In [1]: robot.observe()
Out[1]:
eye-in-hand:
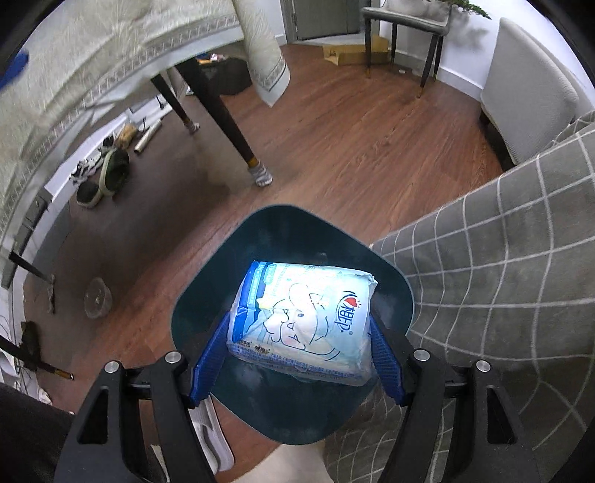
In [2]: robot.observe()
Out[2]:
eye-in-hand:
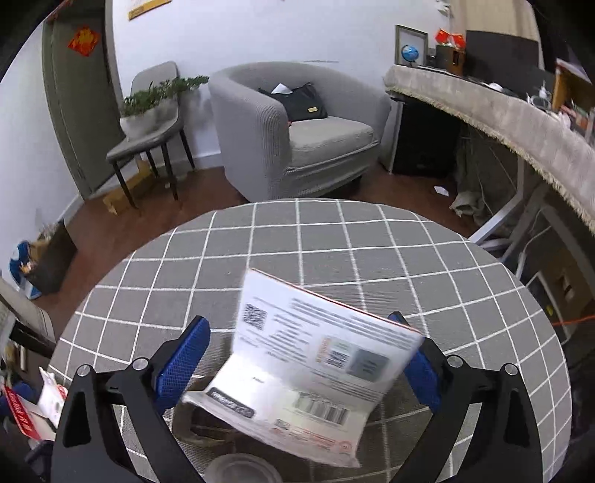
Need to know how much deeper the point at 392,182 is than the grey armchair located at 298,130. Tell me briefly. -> Around 399 mm, I think.
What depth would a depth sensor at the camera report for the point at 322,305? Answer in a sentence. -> I'd estimate 85 mm.
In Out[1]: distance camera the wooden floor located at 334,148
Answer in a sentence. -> I'd say 692 mm.
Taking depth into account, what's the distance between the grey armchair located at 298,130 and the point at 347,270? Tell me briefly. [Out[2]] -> Just about 834 mm.
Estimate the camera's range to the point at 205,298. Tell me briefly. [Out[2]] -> 152 mm.
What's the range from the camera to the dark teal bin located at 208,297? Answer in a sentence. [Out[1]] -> The camera is 281 mm from the dark teal bin located at 208,297.
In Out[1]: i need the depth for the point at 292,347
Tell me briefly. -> 95 mm or so.
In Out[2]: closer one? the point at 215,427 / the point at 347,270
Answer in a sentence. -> The nearer one is the point at 215,427.
